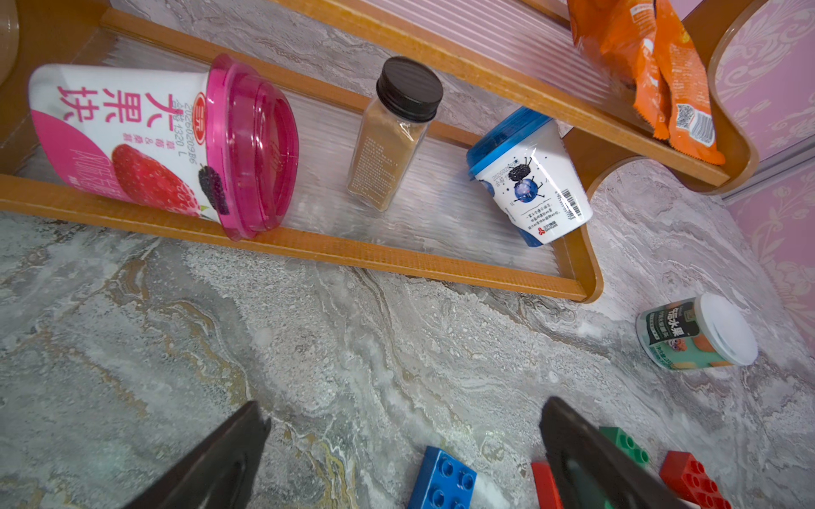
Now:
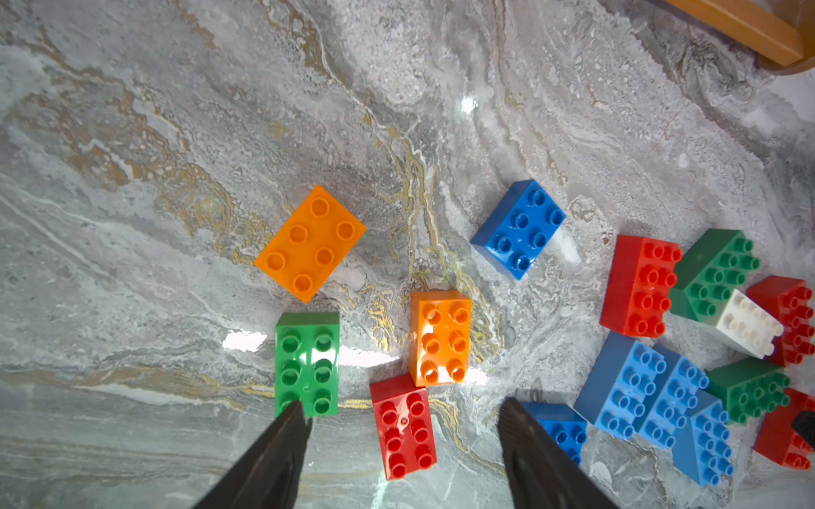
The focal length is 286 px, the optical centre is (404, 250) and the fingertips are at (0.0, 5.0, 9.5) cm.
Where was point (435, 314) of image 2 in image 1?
out of view
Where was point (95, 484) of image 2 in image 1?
out of view
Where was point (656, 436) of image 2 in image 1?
out of view
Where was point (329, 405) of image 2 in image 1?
out of view
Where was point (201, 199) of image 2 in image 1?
out of view
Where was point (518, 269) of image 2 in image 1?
out of view
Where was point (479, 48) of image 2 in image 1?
[376, 345]
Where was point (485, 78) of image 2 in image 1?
[384, 365]
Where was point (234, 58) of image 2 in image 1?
[163, 418]
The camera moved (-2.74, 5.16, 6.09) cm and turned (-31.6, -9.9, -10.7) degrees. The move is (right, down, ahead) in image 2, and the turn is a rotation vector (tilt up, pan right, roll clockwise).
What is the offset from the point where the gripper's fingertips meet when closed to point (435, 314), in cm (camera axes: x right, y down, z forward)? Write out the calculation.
Match in image 1: out of view, so can't triangulate
Depth: about 16.1 cm
Right of the camera: about 1.7 cm
Down from the camera: about 3.4 cm
From the fingertips = (right, down, depth) - fingertips = (1.7, 3.4, 16.1) - (0.0, 5.0, 9.5) = (1.7, -1.6, 6.6) cm
Would the fingertips close on that exact spot? no
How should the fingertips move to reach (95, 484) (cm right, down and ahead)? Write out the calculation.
Match in image 1: out of view, so can't triangulate
Depth: about 15.0 cm
Right of the camera: about -16.3 cm
Down from the camera: about 11.6 cm
From the fingertips = (right, down, depth) - fingertips = (-16.3, 11.6, 15.0) - (0.0, 5.0, 9.5) = (-16.3, 6.6, 5.5) cm
Would the fingertips close on that exact spot? no
